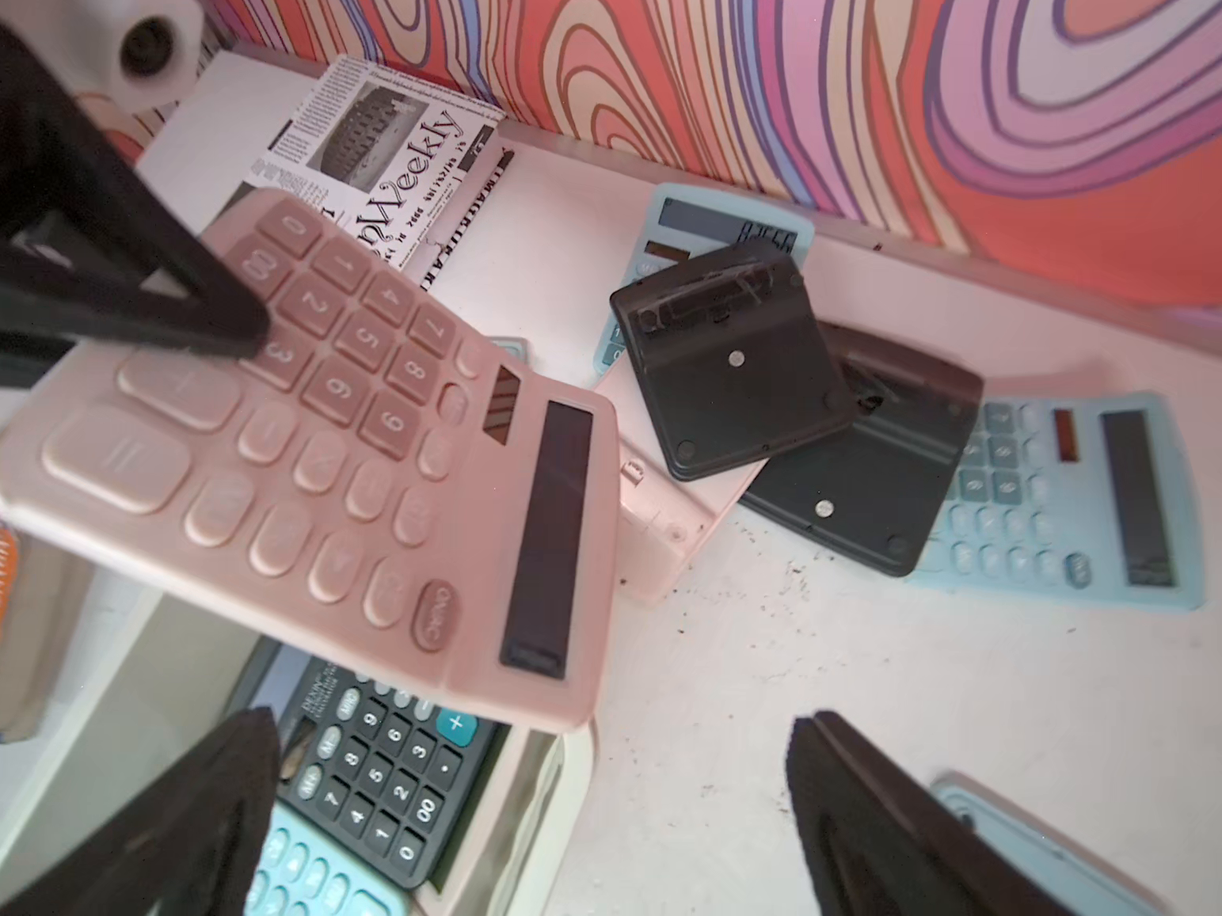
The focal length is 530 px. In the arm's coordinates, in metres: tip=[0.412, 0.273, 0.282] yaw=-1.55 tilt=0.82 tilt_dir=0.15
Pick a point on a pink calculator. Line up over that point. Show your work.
Pink calculator: at (317, 461)
Spot straight below the gripper: (570, 712)
Offset right in the image: about -0.061 m
Offset up in the image: about 0.056 m
Image right, in the arm's axes = (cos(yaw), sin(yaw)) = (cos(-1.55), sin(-1.55)) = (0.021, -1.000)
Image up, in the arm's axes = (-sin(yaw), cos(yaw)) = (1.000, 0.021)
Move = offset right * image right + offset up * image up = -0.061 * (0.021, -1.000) + 0.056 * (1.000, 0.021) = (0.055, 0.062) m
Target = tip + move = (0.412, 0.273) + (0.055, 0.062) = (0.467, 0.335) m
Distance to move = sqrt(0.055^2 + 0.062^2) = 0.083 m
Lined up to begin with (within 0.02 m)? 0.083 >= 0.02, so no
